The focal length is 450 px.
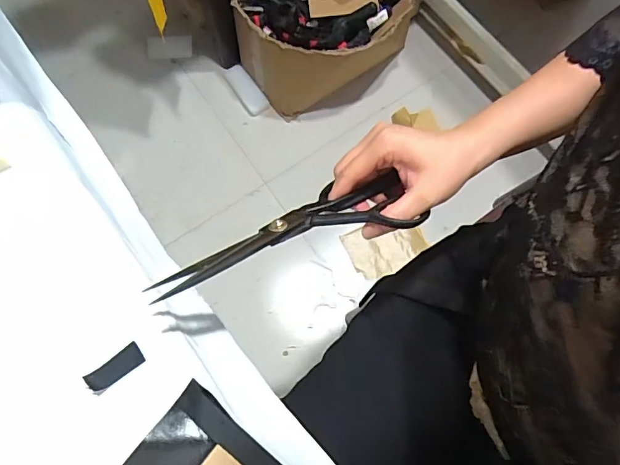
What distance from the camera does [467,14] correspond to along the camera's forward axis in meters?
1.188

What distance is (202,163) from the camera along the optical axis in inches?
46.91

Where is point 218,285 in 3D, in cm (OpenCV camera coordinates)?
(-21.5, 12.3, 104.3)

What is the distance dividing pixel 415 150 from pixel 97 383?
0.316 metres

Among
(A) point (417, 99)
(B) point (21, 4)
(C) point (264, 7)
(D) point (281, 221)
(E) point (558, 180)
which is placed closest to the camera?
(E) point (558, 180)

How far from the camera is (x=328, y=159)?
1.195 metres

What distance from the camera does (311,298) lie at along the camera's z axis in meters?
1.090

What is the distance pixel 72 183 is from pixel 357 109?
944mm

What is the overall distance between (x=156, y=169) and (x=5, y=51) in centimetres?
71.0

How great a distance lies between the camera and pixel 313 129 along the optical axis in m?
1.224

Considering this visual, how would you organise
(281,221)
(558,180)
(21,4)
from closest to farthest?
(558,180)
(281,221)
(21,4)

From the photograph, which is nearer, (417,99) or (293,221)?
(293,221)

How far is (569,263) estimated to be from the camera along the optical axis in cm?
27.4

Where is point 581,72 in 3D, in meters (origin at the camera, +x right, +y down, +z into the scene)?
(0.230, -0.136, 0.392)

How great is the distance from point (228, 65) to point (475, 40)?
0.685 meters

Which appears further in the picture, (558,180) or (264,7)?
(264,7)

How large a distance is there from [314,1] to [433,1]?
37.6 cm

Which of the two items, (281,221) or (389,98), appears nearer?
(281,221)

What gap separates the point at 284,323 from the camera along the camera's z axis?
3.516 ft

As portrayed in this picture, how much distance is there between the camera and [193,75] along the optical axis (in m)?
1.274

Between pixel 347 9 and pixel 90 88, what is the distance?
70.4cm

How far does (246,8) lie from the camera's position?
1057mm

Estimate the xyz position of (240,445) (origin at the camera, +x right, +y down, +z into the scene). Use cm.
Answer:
(-5.3, 16.0, 33.7)
